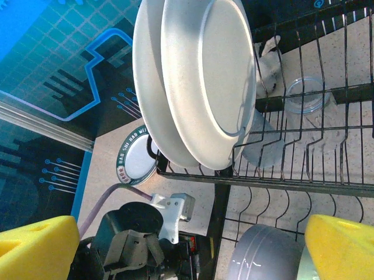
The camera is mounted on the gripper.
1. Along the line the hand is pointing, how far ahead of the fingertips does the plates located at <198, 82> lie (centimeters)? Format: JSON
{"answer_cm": 12.7}
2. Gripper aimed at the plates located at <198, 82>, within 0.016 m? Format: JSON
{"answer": false}
